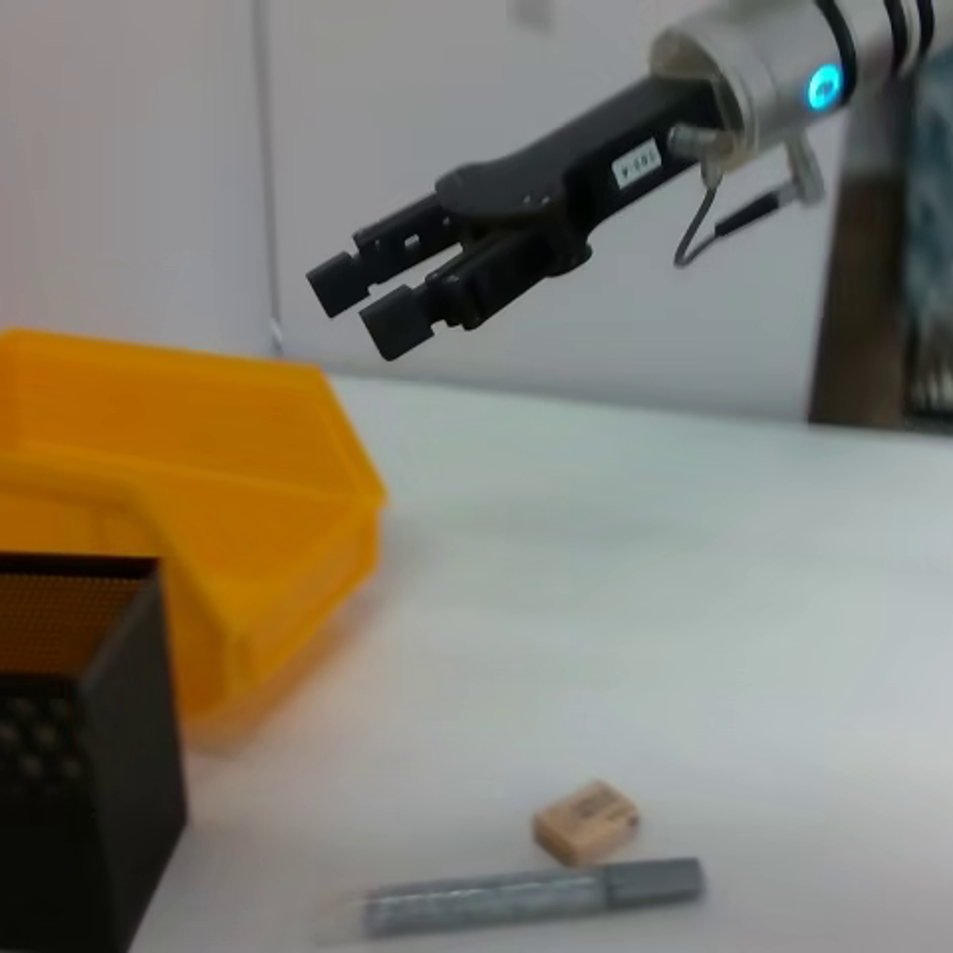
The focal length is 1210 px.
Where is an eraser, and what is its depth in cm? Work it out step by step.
Pixel: (582, 828)
Edge pixels: (547, 848), (633, 803)
Apparent span = sqrt((633 - 547)^2 + (848 - 803)^2) = 97 px
True span ≈ 3.5 cm
Distance from the camera = focal length * true span / apparent span = 1210 * 3.5 / 97 = 43.7 cm
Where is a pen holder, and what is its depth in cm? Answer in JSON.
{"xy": [16, 695], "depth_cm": 35.3}
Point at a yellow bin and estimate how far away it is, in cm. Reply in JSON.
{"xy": [225, 467], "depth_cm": 59.2}
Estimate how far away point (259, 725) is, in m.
0.508
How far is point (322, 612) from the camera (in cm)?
53.1
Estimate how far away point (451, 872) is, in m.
0.425
